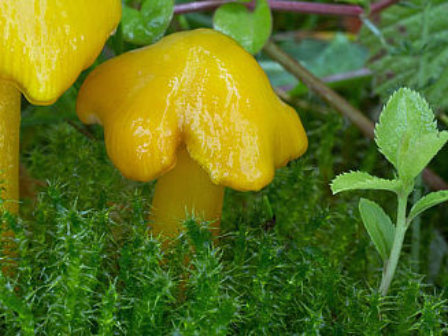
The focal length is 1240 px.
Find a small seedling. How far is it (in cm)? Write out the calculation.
Position in the image: (408, 162)
Endpoints: (381, 294), (417, 93)
Apparent size = √((417 − 381)² + (294 − 93)²) = 204 px
Physical size ≈ 2.9 cm
Distance = focal length × physical size ÷ apparent size = 1240 × 2.9 ÷ 204 = 17.6 cm
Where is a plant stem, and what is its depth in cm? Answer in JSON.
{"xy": [337, 7], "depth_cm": 21.4}
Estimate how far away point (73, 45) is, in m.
0.172
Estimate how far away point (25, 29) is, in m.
0.170
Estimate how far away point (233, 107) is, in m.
0.179
